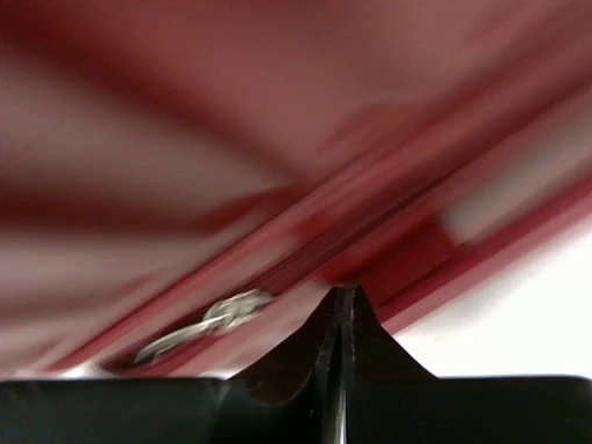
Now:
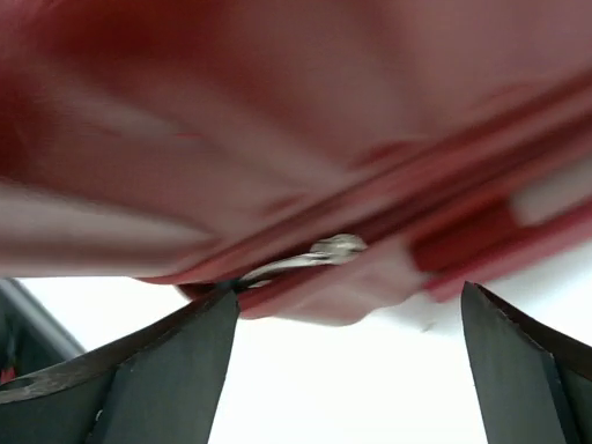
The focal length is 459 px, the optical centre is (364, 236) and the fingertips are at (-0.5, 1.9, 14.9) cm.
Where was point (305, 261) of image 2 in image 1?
[203, 328]
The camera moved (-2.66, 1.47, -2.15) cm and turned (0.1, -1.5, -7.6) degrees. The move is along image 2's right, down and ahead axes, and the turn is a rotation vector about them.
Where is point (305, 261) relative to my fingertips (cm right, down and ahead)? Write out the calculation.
Same point in image 1: (203, 328)
Lens distortion: small
Without the rotation = (203, 328) rotated by (-0.1, 1.5, 7.6) degrees = (206, 307)
Parallax in x = 206 − 305 = -99 px
Pixels from centre = 206 − 364 = -158 px
Depth = (focal length × move right − pixels from centre × move ahead) / parallax = (459 × (-2.66) − (-158) × (-2.15)) / (-99) = (-1220.94 − 339.7) / (-99) = -1560.64 / (-99) = 15.8 cm
Right of the camera = (x − centre x) × depth / focal length = (305 − 364) × 15.8 / 459 = -2.0 cm
Down from the camera = (y − centre y) × depth / focal length = (261 − 236) × 15.8 / 459 = 0.9 cm
Offset = (right, down, depth) − fingertips = (-2.0, 0.9, 15.8) − (-0.5, 1.9, 14.9) = (-1.5, -1.0, 0.9) cm
Between the fingers? maybe
